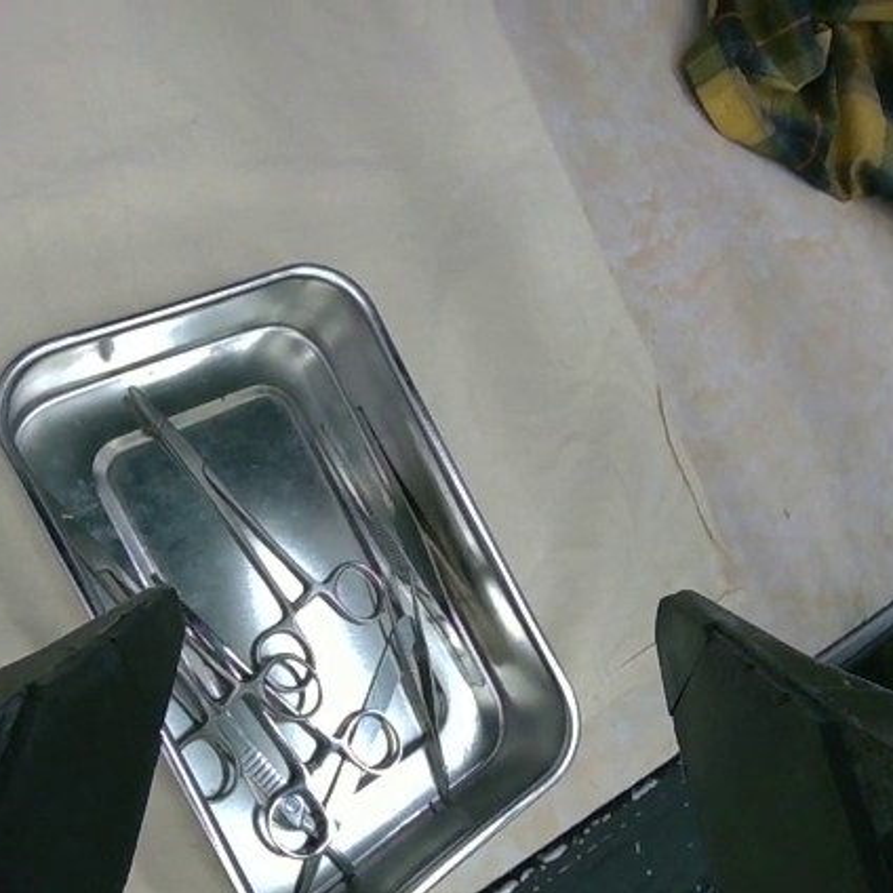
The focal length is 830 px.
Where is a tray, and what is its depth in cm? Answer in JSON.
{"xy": [270, 378], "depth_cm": 36.9}
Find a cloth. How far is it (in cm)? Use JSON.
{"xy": [832, 89], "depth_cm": 62.3}
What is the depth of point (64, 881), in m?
0.102
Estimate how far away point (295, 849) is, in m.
0.326
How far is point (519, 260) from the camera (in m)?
0.455
